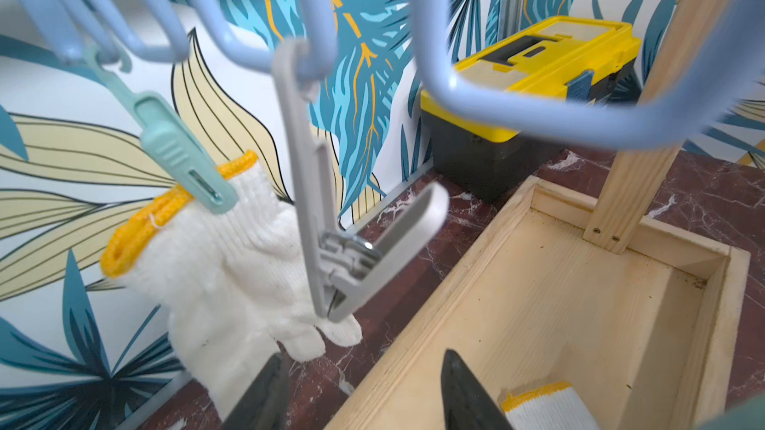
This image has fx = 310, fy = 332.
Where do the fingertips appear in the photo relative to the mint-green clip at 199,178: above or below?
The fingertips appear below the mint-green clip at 199,178 in the photo.

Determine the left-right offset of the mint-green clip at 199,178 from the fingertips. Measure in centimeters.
About 8.2 centimeters to the left.

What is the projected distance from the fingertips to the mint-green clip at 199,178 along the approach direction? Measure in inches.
Approx. 3.1 inches.

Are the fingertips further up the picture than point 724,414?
Yes.

